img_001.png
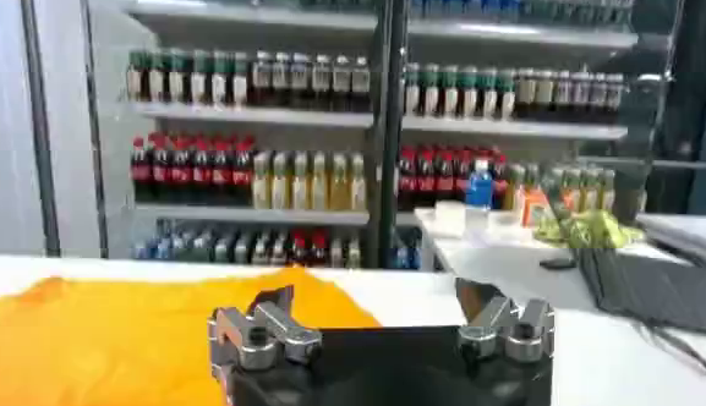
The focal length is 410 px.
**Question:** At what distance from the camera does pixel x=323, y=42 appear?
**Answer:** 5.4 ft

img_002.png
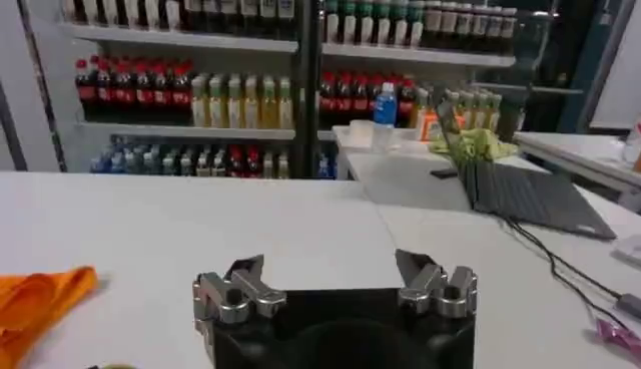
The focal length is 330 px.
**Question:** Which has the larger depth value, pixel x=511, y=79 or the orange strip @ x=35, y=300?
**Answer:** pixel x=511, y=79

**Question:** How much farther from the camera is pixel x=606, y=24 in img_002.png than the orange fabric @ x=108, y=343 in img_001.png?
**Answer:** 5.2 ft

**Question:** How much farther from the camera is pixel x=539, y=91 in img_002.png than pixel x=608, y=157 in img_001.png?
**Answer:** 2.3 ft

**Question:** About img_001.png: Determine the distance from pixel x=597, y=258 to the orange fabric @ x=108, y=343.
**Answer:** 3.0 ft

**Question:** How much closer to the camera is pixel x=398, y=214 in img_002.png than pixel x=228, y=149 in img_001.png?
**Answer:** 2.8 ft

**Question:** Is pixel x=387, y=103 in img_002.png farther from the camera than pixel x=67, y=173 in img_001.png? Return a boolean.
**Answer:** false

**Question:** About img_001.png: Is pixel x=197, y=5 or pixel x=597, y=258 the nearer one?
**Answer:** pixel x=597, y=258

